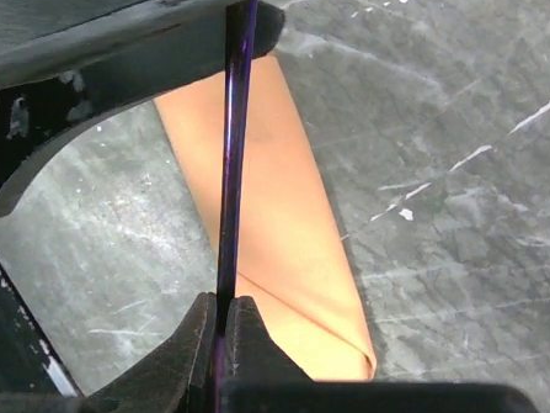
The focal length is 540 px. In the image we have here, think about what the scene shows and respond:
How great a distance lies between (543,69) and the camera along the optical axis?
321 millimetres

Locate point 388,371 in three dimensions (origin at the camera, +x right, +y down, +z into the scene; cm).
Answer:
(7.2, 10.5, 33.8)

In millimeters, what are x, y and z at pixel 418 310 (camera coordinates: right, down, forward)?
(89, 65, 335)

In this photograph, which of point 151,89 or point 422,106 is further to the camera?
point 422,106

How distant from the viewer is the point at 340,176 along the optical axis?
0.339 metres

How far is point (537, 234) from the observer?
1.064ft

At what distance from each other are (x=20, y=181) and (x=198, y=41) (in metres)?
0.079

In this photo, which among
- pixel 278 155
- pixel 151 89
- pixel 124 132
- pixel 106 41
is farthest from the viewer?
pixel 124 132

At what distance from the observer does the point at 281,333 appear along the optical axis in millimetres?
324

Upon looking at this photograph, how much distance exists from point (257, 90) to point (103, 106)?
161 mm

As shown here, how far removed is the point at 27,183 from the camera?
0.185 m

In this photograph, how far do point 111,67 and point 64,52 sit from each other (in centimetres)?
7.5

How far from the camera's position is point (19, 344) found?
370 mm

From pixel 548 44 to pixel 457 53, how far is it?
5.0cm

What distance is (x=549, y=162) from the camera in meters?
0.322

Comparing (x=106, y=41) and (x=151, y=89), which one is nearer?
(x=106, y=41)

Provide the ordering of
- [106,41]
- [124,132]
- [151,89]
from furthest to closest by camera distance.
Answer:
[124,132] > [151,89] > [106,41]

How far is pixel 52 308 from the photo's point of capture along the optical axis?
0.368m

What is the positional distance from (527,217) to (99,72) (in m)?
0.264

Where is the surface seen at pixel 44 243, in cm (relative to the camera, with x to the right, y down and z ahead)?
(-16.2, 2.6, 36.7)

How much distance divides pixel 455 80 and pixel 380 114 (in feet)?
0.155

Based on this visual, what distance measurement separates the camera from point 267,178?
320 millimetres

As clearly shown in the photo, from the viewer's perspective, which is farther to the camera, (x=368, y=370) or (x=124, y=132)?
(x=124, y=132)
